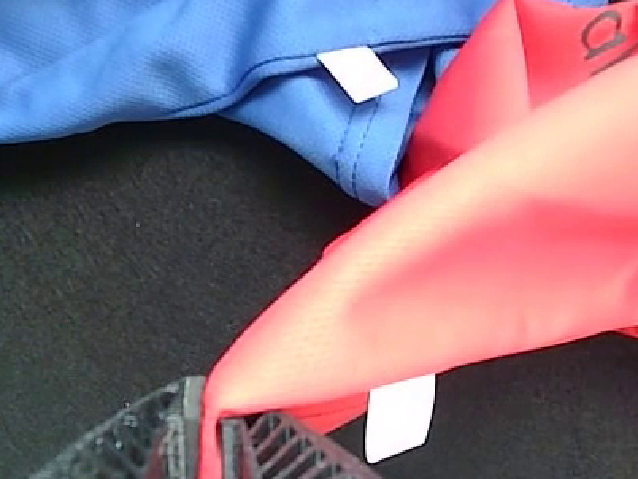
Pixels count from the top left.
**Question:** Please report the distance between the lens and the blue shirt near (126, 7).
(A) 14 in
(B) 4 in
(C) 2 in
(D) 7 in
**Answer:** (D) 7 in

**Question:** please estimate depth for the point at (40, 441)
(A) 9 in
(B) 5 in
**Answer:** (A) 9 in

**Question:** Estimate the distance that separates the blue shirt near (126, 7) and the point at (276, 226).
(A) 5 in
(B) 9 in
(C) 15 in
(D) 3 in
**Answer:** (D) 3 in

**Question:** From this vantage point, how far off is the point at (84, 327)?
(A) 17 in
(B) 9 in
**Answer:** (B) 9 in

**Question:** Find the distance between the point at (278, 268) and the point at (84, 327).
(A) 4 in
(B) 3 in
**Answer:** (B) 3 in

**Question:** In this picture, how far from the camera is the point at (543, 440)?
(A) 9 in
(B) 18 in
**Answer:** (A) 9 in

